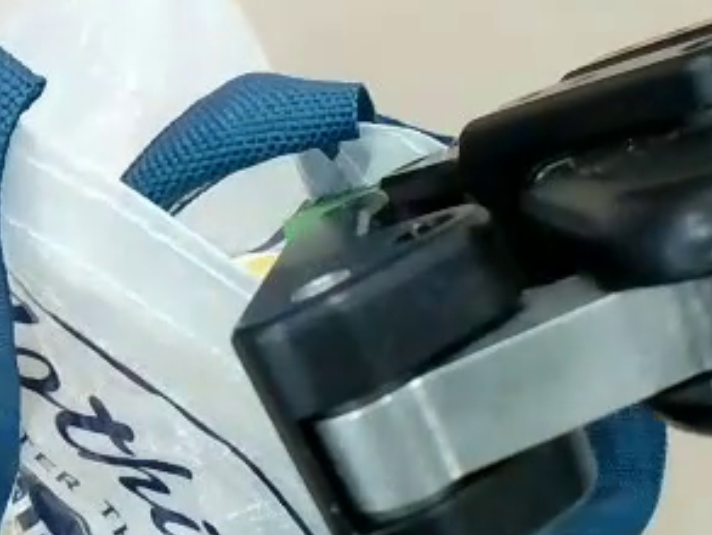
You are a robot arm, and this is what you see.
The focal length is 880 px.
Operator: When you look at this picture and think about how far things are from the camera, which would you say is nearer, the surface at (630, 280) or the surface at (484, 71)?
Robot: The surface at (630, 280).
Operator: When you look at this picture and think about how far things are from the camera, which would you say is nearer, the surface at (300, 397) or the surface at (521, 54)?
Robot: The surface at (300, 397).
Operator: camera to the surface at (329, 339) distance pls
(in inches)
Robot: 3.0 in.
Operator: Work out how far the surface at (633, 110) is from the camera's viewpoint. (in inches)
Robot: 3.5 in.
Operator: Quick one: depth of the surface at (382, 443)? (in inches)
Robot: 3.1 in.
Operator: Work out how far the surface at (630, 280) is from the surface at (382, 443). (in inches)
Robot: 1.0 in.
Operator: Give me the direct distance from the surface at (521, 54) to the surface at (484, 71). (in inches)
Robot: 0.9 in.
